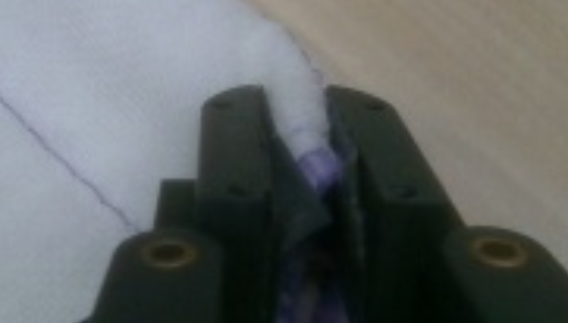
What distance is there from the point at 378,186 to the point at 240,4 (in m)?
0.051

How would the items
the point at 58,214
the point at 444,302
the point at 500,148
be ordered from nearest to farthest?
the point at 444,302 < the point at 58,214 < the point at 500,148

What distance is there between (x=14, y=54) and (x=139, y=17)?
22mm

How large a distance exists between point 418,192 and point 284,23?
0.183ft

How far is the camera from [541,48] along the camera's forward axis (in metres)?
0.124

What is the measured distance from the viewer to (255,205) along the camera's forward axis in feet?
0.242

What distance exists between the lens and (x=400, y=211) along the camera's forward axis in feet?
0.243

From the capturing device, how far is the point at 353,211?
83mm

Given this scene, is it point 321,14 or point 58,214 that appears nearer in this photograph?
point 58,214

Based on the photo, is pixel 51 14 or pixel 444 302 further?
pixel 51 14

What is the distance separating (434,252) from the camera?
0.242 feet

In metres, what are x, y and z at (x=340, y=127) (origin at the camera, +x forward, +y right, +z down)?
(0.090, 0.007, -0.005)

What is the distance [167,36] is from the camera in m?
0.105

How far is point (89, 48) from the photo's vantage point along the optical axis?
10.6cm

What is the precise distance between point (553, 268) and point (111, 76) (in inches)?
2.64

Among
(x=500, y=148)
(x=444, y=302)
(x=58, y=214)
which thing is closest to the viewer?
(x=444, y=302)

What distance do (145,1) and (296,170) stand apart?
4.1 cm

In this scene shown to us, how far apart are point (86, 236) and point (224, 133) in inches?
1.00

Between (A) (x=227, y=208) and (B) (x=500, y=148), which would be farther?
(B) (x=500, y=148)

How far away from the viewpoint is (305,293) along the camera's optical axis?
88mm

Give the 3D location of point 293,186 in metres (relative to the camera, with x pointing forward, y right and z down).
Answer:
(0.087, 0.001, 0.003)

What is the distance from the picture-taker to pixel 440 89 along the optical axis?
0.401 feet

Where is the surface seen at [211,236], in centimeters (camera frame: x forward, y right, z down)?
(7.4, -0.8, 0.8)
